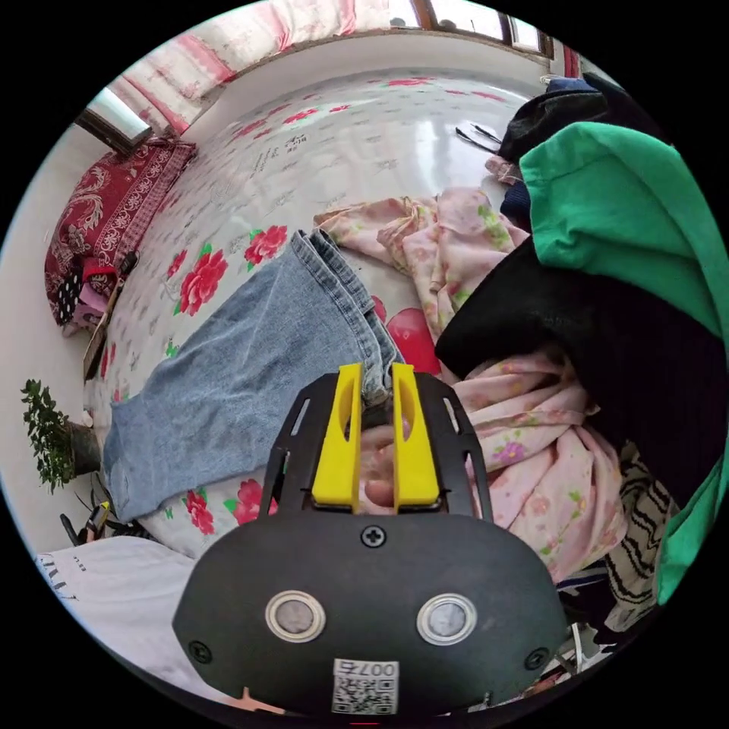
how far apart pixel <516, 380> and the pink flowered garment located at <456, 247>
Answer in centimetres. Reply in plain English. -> The segment joining pixel <516, 380> and the pink flowered garment located at <456, 247> has a length of 18.2 centimeters.
